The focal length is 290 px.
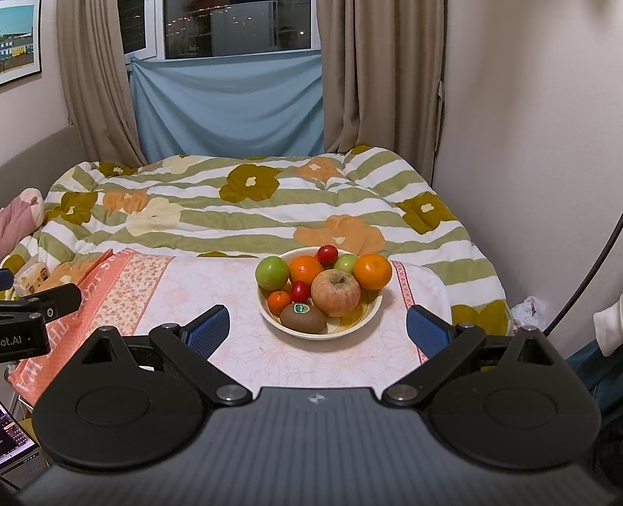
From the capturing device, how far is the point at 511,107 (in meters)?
0.799

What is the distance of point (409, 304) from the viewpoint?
1.513ft

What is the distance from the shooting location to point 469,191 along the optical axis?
1196 millimetres

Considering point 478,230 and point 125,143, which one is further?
point 125,143

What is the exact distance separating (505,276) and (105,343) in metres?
1.206

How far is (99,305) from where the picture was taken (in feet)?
1.424

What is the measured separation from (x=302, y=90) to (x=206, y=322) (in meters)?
1.612

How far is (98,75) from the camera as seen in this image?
1063 millimetres

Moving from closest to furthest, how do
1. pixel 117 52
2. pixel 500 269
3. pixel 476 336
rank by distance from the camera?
pixel 476 336
pixel 500 269
pixel 117 52

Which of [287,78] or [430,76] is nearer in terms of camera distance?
[430,76]

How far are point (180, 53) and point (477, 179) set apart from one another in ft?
5.597

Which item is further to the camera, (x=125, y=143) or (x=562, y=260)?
(x=125, y=143)

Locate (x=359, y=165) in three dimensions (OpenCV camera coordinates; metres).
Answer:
(0.204, -0.339, 1.294)

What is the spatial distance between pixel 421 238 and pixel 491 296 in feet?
1.021

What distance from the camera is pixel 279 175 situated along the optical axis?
114.0 cm

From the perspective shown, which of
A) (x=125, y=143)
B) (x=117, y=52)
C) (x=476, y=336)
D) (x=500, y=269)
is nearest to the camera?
(x=476, y=336)

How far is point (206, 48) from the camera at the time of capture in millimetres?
1305

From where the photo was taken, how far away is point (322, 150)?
1674 millimetres

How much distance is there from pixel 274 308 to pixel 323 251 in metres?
0.122

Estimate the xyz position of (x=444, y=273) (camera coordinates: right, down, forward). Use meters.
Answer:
(0.352, 0.092, 0.740)

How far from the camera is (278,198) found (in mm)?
1043

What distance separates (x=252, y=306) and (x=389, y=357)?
9.02 inches

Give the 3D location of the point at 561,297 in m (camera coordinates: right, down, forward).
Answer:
(0.753, 0.176, 0.637)
